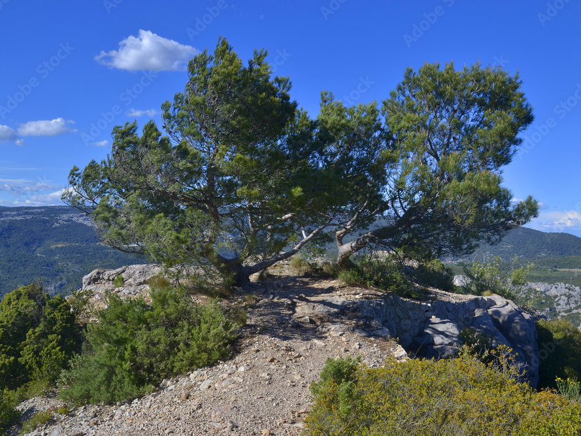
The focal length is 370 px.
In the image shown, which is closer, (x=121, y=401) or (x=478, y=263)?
(x=121, y=401)

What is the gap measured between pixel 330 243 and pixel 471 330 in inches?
242

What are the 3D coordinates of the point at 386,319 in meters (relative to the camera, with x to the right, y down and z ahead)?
(2.69, 2.85, 10.36)

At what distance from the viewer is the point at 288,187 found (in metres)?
9.08

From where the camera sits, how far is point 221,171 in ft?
29.2

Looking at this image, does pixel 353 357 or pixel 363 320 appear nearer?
pixel 353 357

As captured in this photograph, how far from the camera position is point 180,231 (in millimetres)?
9096

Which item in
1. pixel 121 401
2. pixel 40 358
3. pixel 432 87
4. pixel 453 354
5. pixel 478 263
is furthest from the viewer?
pixel 478 263

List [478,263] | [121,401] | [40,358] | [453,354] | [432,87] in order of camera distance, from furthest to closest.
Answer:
[478,263], [432,87], [453,354], [40,358], [121,401]

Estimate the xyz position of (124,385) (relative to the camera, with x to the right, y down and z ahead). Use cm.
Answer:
(-298, 301, 666)

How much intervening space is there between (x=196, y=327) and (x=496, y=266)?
1953 cm

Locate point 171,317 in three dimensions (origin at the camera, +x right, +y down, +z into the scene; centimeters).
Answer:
(-258, 215, 803)

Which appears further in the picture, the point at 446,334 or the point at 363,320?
the point at 446,334

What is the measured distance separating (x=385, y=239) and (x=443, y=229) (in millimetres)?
1906

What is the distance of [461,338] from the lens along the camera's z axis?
12.5m

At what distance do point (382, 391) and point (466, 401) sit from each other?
943 millimetres

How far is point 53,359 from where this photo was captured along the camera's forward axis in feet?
28.1

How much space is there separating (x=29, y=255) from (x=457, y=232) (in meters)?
92.2

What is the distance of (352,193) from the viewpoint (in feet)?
36.4

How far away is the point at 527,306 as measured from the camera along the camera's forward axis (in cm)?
2052

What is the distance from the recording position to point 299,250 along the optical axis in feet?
42.6

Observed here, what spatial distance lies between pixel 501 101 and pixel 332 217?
6.96 meters

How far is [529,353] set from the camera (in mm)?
14695
